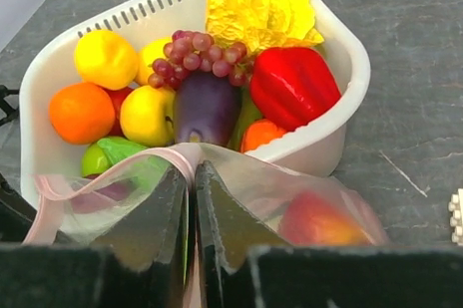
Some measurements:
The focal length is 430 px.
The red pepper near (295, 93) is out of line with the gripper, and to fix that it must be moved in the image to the left.
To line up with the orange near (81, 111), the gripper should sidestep left.
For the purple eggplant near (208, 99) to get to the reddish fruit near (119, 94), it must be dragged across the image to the left.
